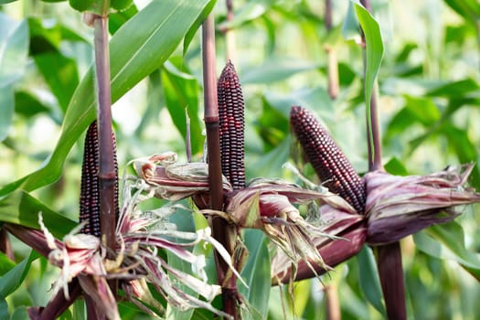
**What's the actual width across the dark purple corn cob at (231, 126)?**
3 centimetres.

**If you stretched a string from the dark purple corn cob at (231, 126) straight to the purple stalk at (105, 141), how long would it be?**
19 centimetres.

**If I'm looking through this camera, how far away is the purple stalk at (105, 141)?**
128 centimetres.

